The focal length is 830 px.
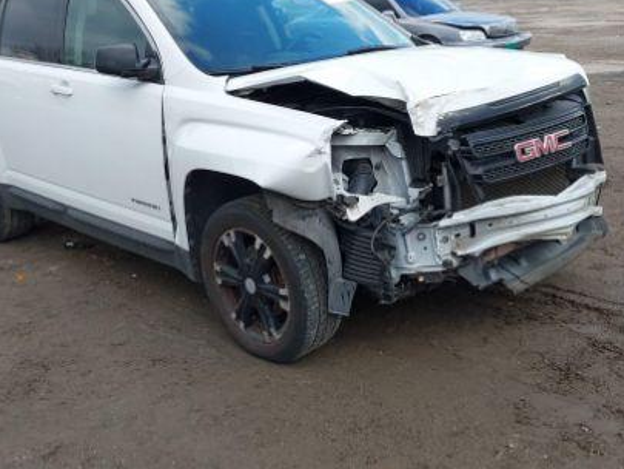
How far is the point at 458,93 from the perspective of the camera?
147 inches

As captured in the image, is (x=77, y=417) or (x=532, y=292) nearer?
(x=77, y=417)

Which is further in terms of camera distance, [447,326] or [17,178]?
[17,178]

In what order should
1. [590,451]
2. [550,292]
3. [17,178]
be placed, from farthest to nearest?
[17,178] > [550,292] > [590,451]

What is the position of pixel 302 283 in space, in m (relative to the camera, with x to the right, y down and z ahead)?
(-0.04, 0.23, 3.92)

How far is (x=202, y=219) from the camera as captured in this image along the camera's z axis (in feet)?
14.9

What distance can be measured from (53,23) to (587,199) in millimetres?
3523

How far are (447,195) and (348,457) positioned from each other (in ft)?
4.09

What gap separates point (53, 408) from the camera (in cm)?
415

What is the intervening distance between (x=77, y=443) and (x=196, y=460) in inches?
24.0

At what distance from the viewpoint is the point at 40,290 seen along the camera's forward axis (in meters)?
5.82

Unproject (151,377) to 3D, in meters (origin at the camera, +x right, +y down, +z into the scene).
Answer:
(-0.83, 0.74, 4.37)

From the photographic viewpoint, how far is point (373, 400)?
3916 mm

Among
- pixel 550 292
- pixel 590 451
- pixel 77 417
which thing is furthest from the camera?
pixel 550 292

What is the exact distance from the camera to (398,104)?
3.72 metres

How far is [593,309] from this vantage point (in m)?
4.69

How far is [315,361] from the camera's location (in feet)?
14.2

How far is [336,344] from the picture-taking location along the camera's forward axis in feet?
14.8

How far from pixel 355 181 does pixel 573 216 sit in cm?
126

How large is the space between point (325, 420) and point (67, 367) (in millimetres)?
1621

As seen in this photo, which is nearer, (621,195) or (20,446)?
(20,446)

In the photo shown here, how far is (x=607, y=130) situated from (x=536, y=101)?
5821 mm

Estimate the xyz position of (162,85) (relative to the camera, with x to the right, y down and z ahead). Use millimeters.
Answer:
(-796, -794, 4473)
